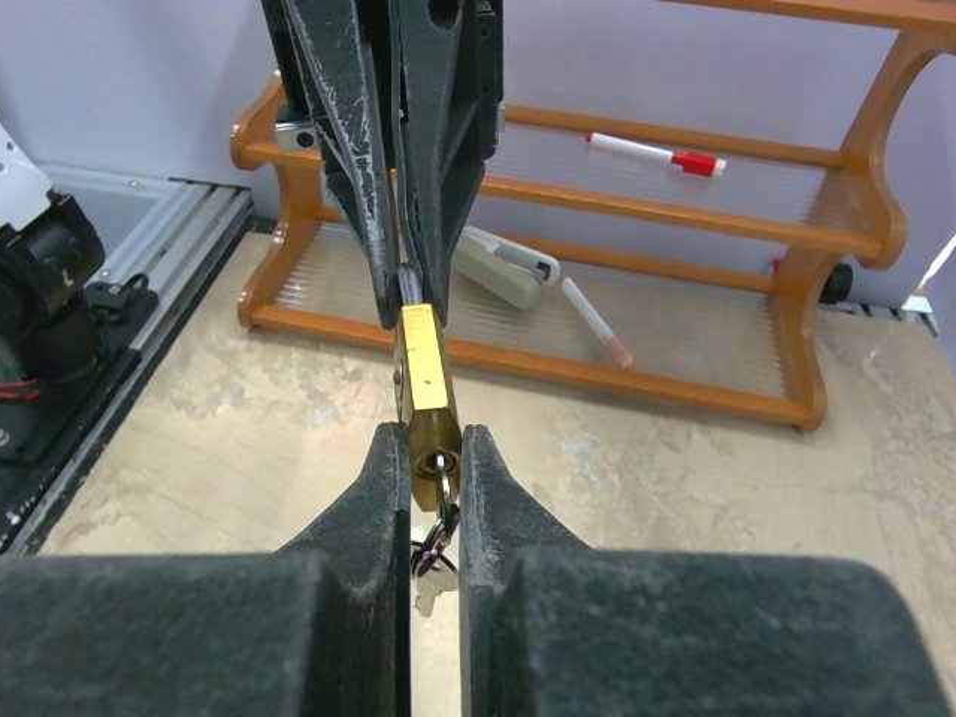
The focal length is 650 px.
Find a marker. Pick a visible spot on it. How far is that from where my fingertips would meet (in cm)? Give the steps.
Where the fingertips would meet: at (438, 435), depth ≈ 15.0 cm
Marker: at (704, 165), depth ≈ 50.6 cm
Ahead = object depth - fingertip depth = 50.6 - 15.0 = 35.6 cm
Right of the fingertips ≈ 20.5 cm
Down from the fingertips ≈ -17.5 cm
Distance = √(ahead² + right² + down²) = √(35.6² + 20.5² + (-17.5)²) = 44.7 cm
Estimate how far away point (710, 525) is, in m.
0.47
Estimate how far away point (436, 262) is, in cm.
16.8
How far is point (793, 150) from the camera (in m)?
0.54
